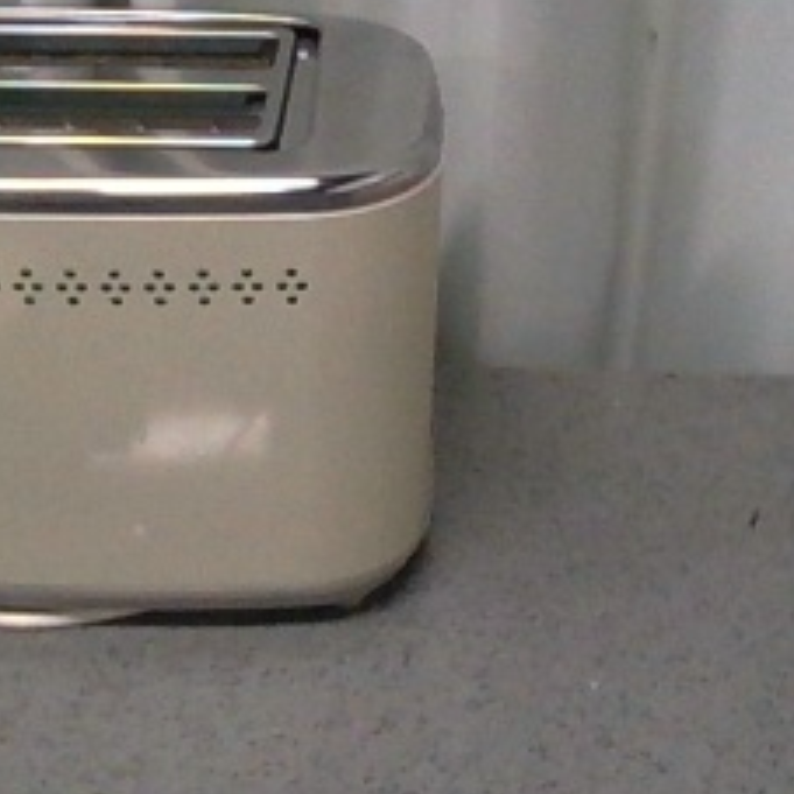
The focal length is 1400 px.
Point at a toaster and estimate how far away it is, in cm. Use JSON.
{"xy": [64, 288], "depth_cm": 42.7}
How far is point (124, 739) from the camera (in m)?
0.463
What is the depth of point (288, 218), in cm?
41.7
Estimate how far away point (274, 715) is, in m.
0.472
